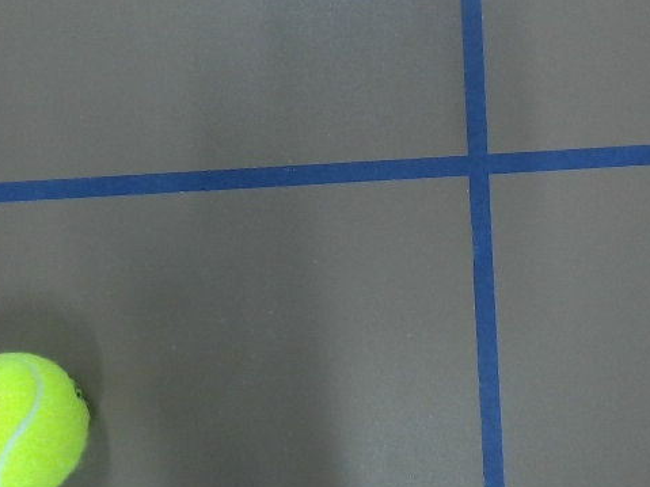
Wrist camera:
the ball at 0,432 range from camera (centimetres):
26.6
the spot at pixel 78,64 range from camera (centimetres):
32.1
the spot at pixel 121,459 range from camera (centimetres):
32.8
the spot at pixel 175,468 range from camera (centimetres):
32.6
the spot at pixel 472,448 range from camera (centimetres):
31.7
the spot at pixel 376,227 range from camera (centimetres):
31.5
